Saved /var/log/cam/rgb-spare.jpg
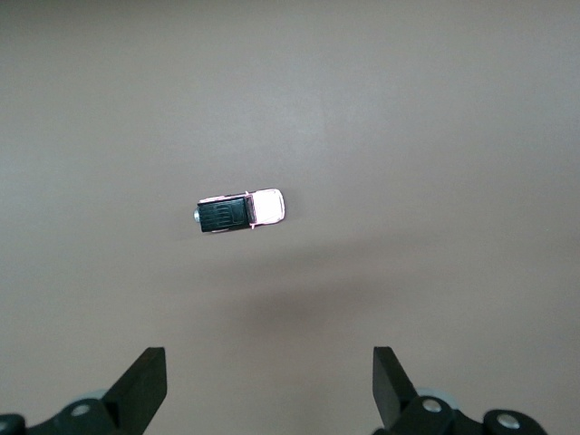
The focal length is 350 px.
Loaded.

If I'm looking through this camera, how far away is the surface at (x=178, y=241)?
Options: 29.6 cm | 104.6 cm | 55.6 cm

55.6 cm

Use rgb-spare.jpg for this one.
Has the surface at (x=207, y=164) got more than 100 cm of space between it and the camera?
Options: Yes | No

No

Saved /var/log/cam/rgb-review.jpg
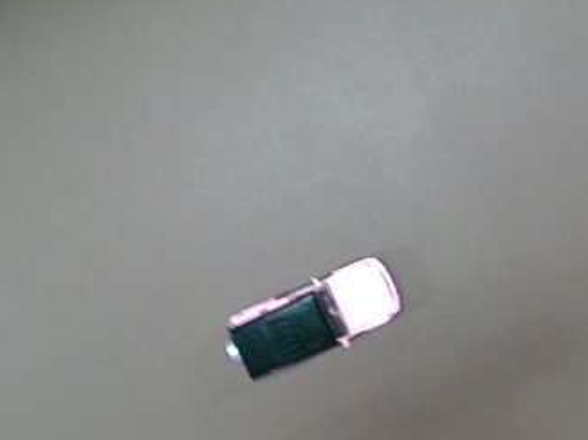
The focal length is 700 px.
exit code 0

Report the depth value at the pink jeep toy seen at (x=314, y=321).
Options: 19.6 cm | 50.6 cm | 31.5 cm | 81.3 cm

50.6 cm

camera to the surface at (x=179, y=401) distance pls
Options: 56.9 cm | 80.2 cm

56.9 cm

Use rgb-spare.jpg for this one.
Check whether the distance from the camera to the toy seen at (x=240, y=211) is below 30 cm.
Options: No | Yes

No

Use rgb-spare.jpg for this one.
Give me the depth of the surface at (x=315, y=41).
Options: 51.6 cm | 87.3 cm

51.6 cm

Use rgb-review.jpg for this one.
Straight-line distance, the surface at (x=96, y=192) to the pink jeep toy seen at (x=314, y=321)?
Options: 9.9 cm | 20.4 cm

20.4 cm

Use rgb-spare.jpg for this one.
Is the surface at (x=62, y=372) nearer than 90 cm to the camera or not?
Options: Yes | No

Yes

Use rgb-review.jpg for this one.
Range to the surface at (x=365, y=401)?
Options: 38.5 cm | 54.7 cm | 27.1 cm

54.7 cm

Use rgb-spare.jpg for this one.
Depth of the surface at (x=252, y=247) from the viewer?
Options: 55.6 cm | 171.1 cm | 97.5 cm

55.6 cm

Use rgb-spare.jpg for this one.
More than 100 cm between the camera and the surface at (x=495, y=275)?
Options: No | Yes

No

